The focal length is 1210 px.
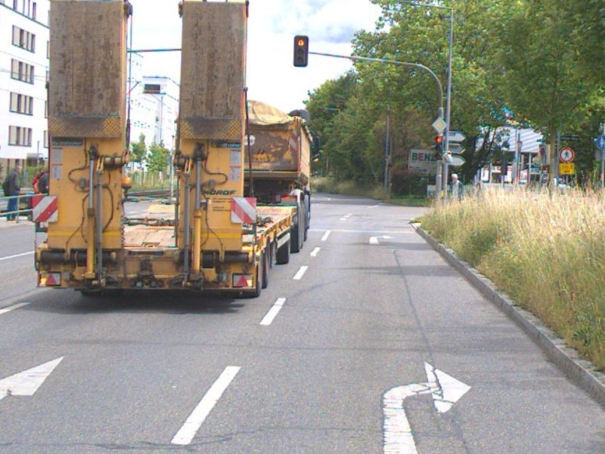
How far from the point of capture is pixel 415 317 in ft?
46.0

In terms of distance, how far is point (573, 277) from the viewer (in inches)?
484

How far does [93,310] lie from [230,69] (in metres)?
3.20

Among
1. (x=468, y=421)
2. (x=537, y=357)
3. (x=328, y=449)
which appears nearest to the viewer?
(x=328, y=449)

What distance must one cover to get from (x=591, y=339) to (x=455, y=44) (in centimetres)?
6657

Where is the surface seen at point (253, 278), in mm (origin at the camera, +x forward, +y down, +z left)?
(14228, 574, 556)

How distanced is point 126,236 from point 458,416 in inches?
287

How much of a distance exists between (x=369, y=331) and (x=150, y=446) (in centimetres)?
567

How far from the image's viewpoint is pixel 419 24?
76416 millimetres

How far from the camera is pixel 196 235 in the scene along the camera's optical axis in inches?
549

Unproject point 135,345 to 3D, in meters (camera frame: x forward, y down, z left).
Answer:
(11.46, 1.04, 1.54)

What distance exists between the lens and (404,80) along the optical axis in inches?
3077

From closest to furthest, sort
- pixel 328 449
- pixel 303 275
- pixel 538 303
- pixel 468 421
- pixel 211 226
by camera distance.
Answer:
pixel 328 449, pixel 468 421, pixel 538 303, pixel 211 226, pixel 303 275

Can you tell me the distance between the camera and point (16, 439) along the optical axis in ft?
24.4

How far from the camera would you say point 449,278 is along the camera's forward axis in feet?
63.1

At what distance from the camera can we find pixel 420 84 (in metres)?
77.4

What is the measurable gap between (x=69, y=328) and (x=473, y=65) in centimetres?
6265

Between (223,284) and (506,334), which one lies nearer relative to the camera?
(506,334)

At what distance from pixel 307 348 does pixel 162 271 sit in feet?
11.0

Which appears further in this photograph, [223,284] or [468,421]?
[223,284]

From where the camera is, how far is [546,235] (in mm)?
15218

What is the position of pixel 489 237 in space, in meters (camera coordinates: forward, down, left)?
(20.30, 0.17, -3.14)

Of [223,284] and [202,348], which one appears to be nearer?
[202,348]
